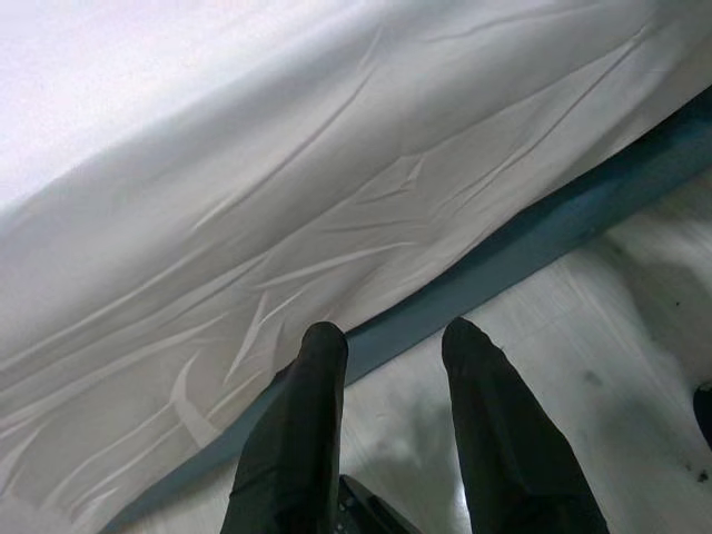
What distance is the spot at 389,31 from the camera at?
A. 6 inches B. 3 inches
-> A.
In three-dimensional space, how far apart are the spot at 545,183 and the spot at 241,236?
A. 11 inches B. 36 inches C. 20 inches D. 6 inches
-> D.
i need the depth for the spot at 422,497
A. 71 inches B. 137 inches C. 19 inches D. 37 inches
-> C.
The spot at 241,236 and the spot at 290,49: which one is nearer to the camera?
A. the spot at 290,49 B. the spot at 241,236
-> A.
